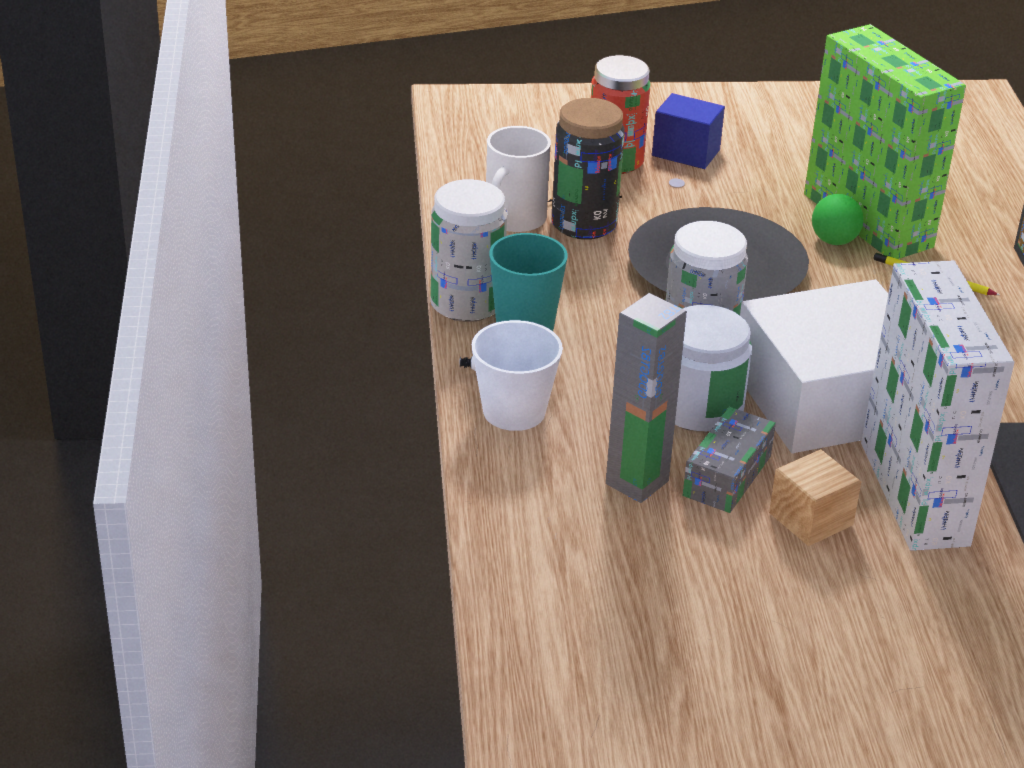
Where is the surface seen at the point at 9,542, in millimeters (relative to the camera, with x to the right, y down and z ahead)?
(-779, 246, 2940)

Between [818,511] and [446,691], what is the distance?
3.756 ft

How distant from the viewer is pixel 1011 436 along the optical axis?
6.000 feet

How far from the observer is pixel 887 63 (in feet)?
6.65

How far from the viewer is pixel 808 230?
7.011 feet

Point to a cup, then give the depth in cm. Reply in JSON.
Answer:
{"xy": [523, 388], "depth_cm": 178.5}

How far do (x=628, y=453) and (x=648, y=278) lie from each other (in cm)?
34.2

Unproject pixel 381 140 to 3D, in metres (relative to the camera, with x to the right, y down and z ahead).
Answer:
(-0.274, -0.511, 3.982)

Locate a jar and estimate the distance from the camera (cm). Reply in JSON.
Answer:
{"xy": [712, 366], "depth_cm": 178.4}

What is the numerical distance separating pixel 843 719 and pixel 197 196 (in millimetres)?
776

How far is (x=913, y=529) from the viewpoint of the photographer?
1692 millimetres

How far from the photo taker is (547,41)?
172.27 inches

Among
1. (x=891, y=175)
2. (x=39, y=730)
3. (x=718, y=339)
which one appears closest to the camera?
(x=718, y=339)

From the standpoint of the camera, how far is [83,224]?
9.518 feet

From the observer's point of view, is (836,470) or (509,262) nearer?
(836,470)

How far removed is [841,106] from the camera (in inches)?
82.32

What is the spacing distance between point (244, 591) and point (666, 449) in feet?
2.87

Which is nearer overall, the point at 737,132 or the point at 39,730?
the point at 737,132

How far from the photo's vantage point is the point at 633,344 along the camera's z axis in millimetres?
1656
